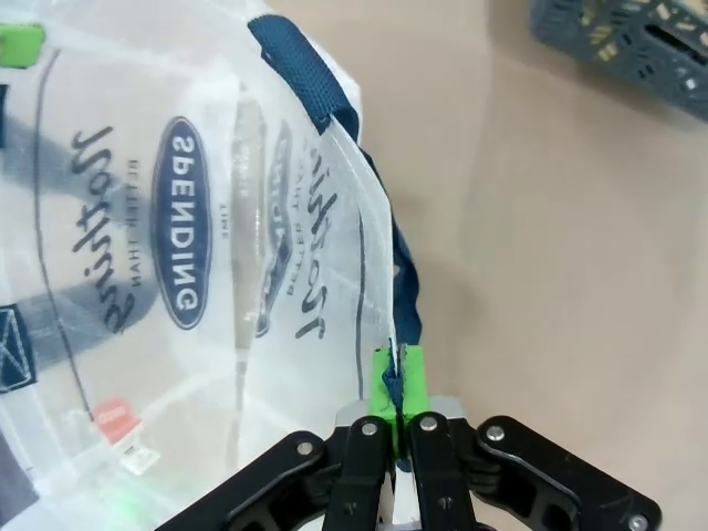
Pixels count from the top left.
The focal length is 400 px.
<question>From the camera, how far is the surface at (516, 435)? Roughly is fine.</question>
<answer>4 inches</answer>
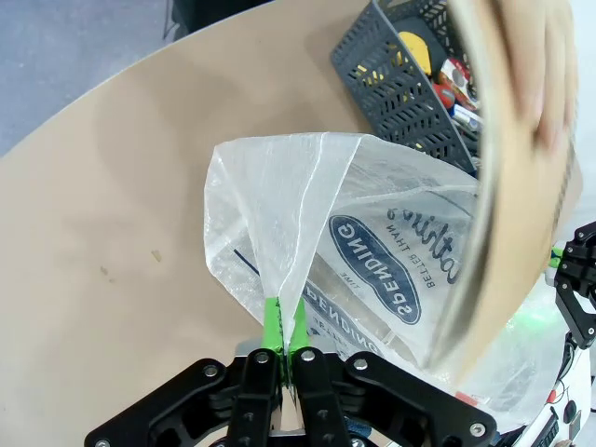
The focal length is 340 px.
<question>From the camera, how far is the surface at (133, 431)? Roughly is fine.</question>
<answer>3 inches</answer>
